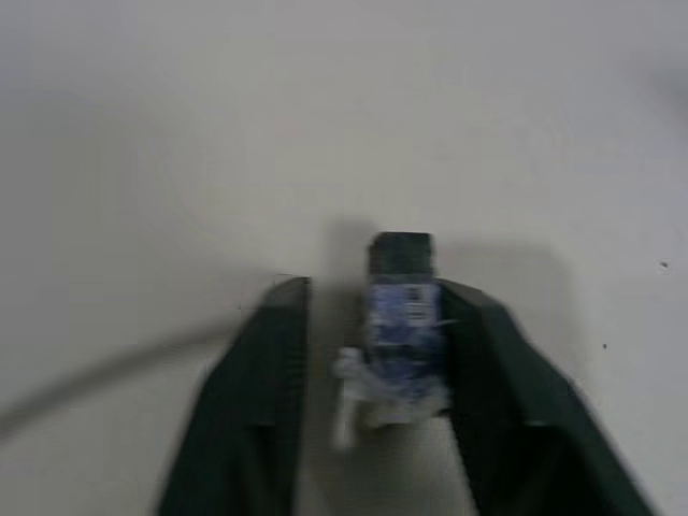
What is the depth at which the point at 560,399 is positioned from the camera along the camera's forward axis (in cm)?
6.7

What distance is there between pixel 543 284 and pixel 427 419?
0.050 m

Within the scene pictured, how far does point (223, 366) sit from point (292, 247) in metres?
0.043

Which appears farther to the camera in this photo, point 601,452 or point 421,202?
point 421,202

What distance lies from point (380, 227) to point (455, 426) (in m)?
0.052

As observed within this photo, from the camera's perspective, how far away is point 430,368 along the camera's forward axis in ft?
0.277

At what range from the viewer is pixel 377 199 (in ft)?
0.379

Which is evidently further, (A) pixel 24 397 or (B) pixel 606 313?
(B) pixel 606 313

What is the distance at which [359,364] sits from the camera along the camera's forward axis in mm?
87

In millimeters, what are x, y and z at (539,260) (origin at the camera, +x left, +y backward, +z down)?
(-53, -114, 0)

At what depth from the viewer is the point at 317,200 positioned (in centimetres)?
11.4

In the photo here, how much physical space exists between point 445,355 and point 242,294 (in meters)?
0.049

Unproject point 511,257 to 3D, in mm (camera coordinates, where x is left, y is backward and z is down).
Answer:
(-45, -113, -1)

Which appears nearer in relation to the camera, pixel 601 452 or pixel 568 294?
pixel 601 452

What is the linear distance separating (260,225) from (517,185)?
0.244ft

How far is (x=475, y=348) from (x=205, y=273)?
0.212ft

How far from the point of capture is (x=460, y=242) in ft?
0.367

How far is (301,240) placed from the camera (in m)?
0.109

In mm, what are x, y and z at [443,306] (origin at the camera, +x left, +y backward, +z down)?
(-21, -90, 10)

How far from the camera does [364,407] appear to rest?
0.091 m

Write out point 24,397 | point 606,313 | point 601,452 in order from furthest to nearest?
point 606,313 → point 24,397 → point 601,452

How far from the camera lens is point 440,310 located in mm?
89

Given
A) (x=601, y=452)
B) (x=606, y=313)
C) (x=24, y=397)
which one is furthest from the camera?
(x=606, y=313)
